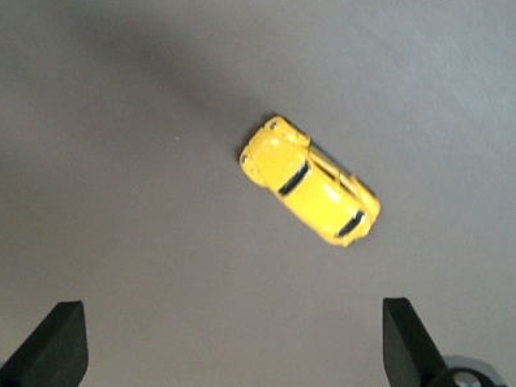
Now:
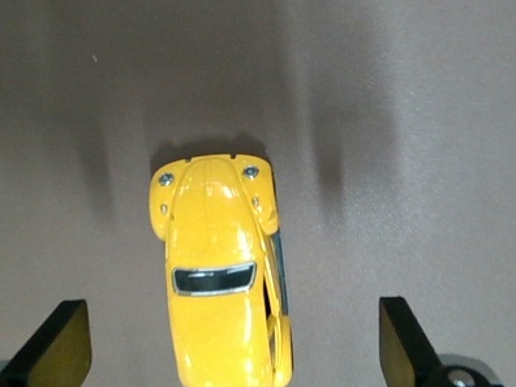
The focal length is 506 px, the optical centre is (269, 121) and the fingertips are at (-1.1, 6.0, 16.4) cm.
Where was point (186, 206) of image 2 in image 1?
[262, 162]
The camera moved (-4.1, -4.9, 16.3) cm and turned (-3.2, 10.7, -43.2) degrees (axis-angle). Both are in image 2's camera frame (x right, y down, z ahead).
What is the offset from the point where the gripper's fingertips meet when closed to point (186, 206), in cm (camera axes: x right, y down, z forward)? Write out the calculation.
In image 1: (262, 162)
Lens distortion: small
Without the rotation = (262, 162) rotated by (3.2, -10.7, 43.2) degrees = (158, 86)
Shift in y = 86 - 206 = -120 px
Pixels from centre = 86 - 121 = -35 px
Depth = (focal length * move down - pixels from centre * move ahead) / shift = (506 * (-4.9) - (-35) * 16.3) / (-120) = (-2479.4 - (-570.5)) / (-120) = -1908.9 / (-120) = 15.9 cm
Right of the camera = (x - centre x) * depth / focal length = (186 - 269) * 15.9 / 506 = -2.6 cm
Down from the camera = (y - centre y) * depth / focal length = (206 - 121) * 15.9 / 506 = 2.7 cm
From the fingertips = (right, down, depth) - fingertips = (-2.6, 2.7, 15.9) - (-1.1, 6.0, 16.4) = (-1.5, -3.3, -0.5) cm
Between the fingers? no
